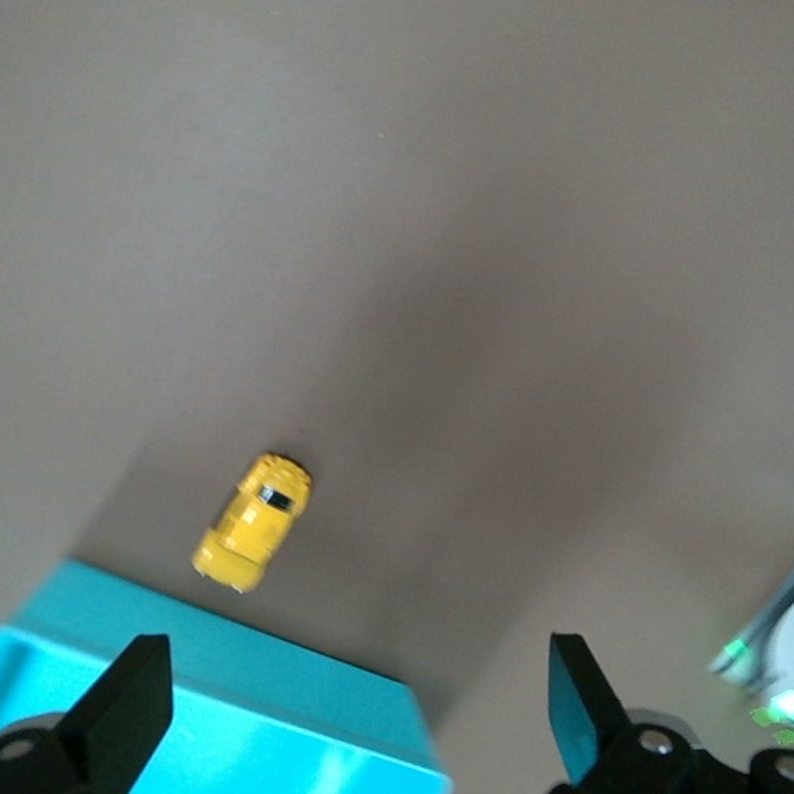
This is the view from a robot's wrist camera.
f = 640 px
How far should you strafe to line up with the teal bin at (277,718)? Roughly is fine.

left by 7 cm

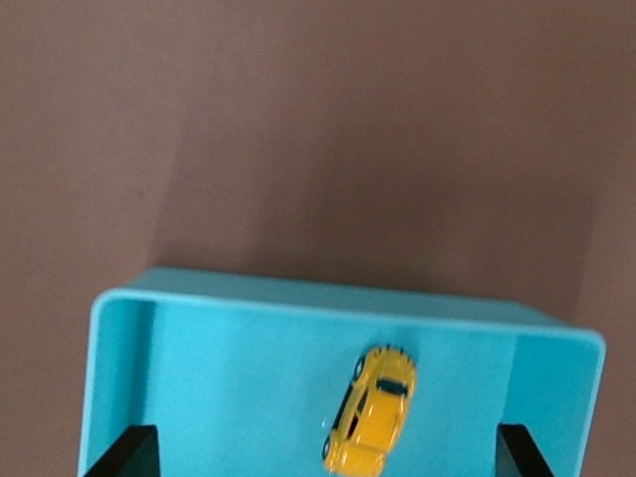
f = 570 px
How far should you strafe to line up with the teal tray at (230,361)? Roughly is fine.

left by 9 cm

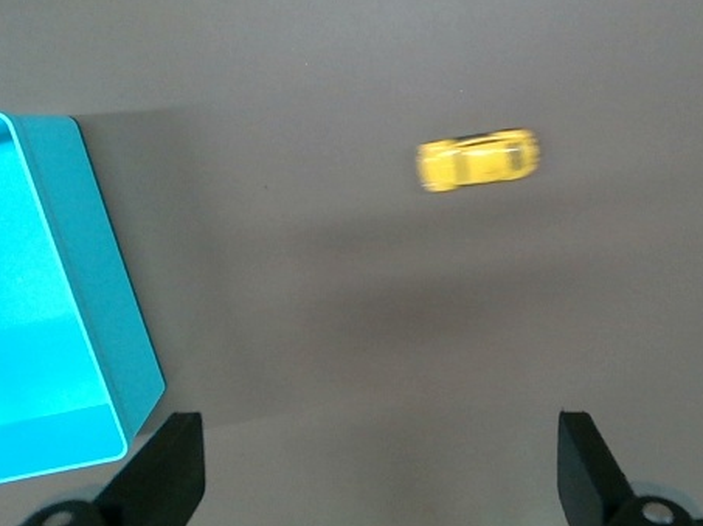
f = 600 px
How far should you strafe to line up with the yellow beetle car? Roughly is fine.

right by 9 cm

